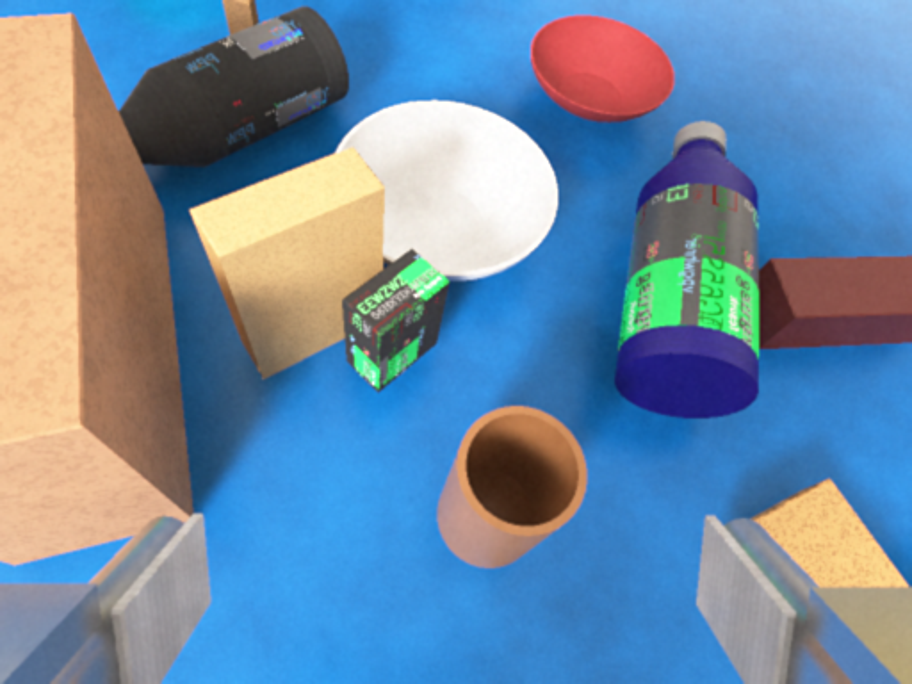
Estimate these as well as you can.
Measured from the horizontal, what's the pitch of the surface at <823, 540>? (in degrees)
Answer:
0
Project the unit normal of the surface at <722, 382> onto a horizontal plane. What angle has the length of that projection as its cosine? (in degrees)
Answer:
0
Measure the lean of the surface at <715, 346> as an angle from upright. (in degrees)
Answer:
88
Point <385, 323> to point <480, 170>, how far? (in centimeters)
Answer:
15
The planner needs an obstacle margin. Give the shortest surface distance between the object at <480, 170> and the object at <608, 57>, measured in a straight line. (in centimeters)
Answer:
5
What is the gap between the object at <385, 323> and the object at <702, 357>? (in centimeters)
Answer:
9
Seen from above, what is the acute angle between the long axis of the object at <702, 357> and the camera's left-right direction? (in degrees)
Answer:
76
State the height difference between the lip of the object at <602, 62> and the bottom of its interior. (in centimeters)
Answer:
3
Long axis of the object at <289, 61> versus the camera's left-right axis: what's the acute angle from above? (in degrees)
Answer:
43
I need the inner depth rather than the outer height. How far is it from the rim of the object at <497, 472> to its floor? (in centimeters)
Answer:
7
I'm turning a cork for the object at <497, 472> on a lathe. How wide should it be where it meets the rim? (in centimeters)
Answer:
4
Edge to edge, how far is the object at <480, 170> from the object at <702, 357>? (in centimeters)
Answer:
5
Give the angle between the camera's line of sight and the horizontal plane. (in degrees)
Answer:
61
